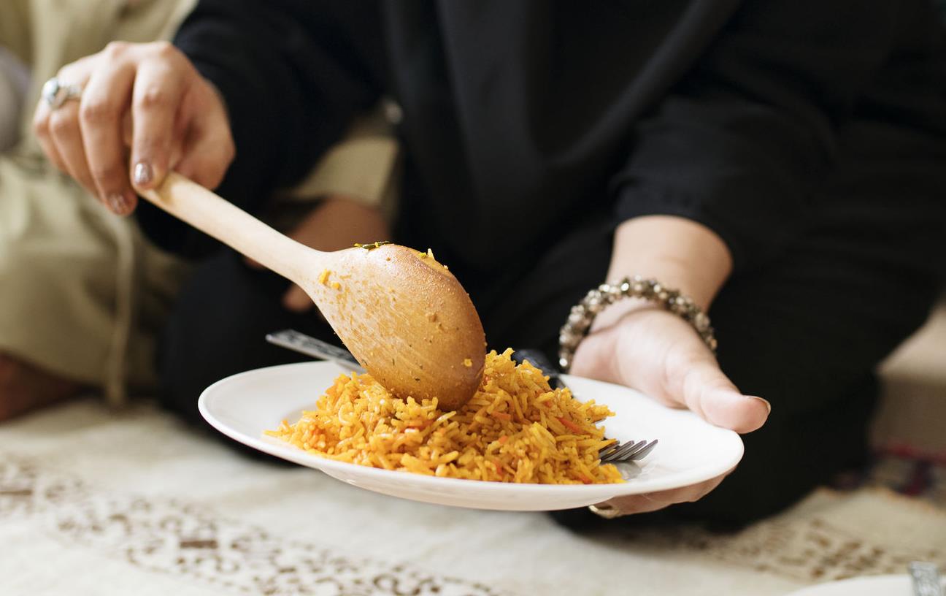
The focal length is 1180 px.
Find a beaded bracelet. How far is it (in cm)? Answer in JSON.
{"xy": [617, 294], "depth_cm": 63.7}
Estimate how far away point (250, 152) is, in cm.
75.7
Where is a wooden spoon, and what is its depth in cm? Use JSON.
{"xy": [361, 298], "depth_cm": 53.6}
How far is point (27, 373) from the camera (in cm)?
94.6
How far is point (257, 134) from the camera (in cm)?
77.0
